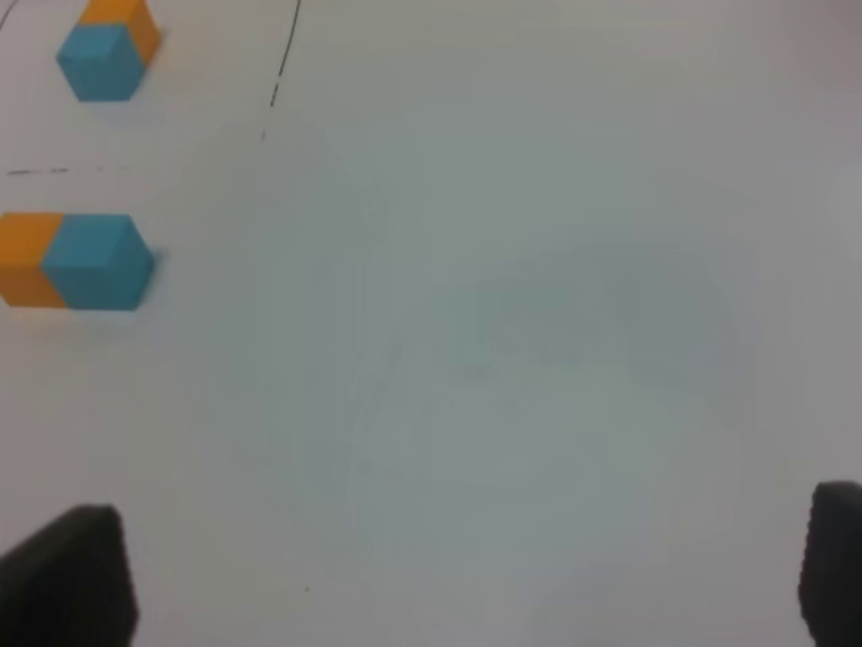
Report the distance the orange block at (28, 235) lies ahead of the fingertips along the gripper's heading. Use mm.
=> Roughly 350 millimetres
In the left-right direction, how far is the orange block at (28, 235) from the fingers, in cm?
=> 22 centimetres to the left
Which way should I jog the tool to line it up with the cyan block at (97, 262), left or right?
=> Left
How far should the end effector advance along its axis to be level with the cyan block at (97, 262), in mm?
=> Roughly 327 millimetres
